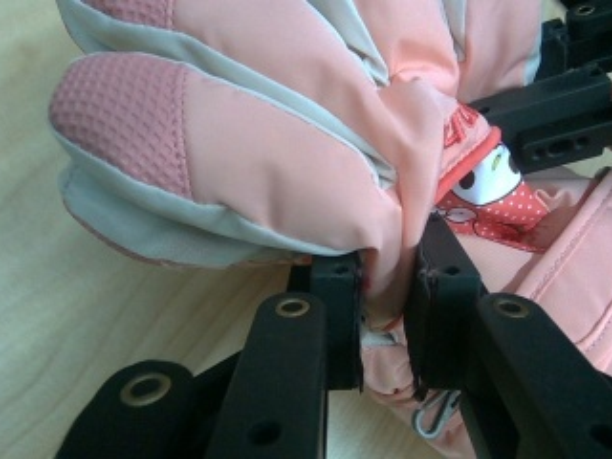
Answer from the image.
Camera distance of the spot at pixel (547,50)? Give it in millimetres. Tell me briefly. Somewhere near 100 mm.
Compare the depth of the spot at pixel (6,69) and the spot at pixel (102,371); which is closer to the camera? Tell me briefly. The spot at pixel (102,371) is closer to the camera.
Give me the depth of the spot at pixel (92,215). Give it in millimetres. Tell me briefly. The spot at pixel (92,215) sits about 81 mm away.
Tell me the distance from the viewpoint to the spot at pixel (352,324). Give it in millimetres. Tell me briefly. Close to 79 mm.
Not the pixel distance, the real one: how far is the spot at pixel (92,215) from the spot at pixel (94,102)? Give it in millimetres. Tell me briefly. Around 22 mm, point to point.
